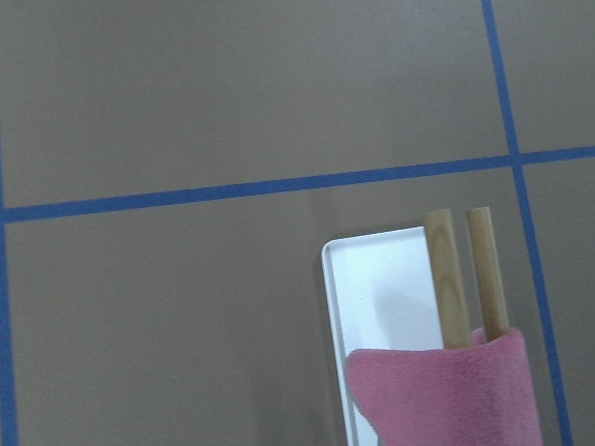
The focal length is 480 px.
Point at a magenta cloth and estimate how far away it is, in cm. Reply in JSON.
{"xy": [458, 406], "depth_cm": 24.2}
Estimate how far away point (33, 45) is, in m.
0.345
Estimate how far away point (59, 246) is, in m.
0.331
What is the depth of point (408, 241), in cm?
38.6
